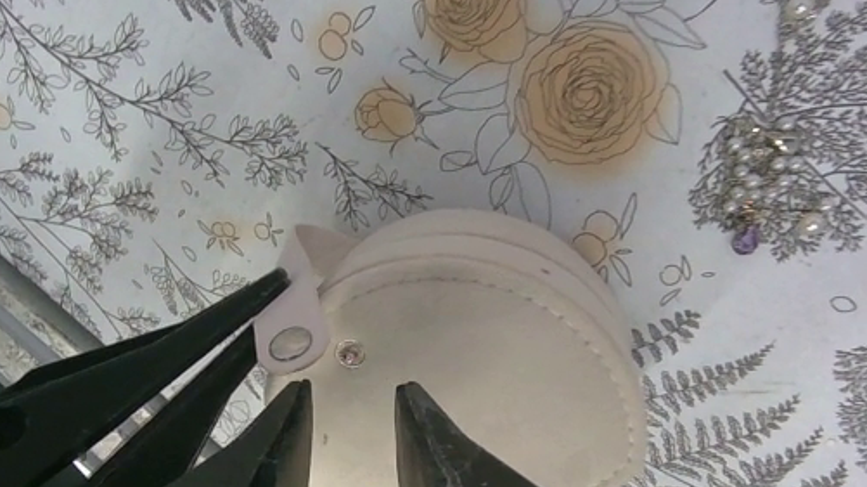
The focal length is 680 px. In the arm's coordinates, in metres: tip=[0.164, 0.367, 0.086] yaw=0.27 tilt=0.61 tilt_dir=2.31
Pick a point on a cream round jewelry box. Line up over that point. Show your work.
Cream round jewelry box: at (473, 305)
Going straight down, the gripper lands at: (385, 352)
Gap right in the picture ≈ 0.022 m
Gap up in the picture ≈ 0.015 m
Picture right, in the arm's axes = (cos(yaw), sin(yaw)) = (cos(0.27), sin(0.27)) = (0.964, 0.267)
Picture up, in the arm's axes = (-sin(yaw), cos(yaw)) = (-0.267, 0.964)
Move = gap right · picture right + gap up · picture up = 0.022 · (0.964, 0.267) + 0.015 · (-0.267, 0.964) = (0.017, 0.020) m
Goal = tip + move = (0.164, 0.367) + (0.017, 0.020) = (0.181, 0.387) m
Distance to move = √(0.017² + 0.020²) = 0.026 m
Lined up to begin with (within 0.02 m)? 0.026 ≥ 0.02, so no
